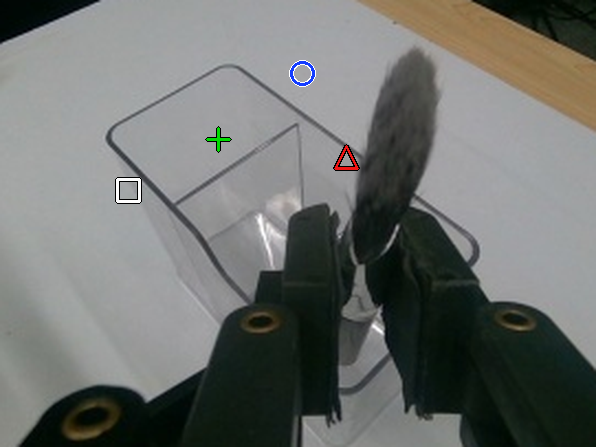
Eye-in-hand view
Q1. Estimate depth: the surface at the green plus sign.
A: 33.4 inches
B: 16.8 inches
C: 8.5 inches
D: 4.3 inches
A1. C

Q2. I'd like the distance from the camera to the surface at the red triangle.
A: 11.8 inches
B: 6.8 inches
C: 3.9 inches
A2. B

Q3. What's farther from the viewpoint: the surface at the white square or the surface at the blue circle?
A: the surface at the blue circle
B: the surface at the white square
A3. A

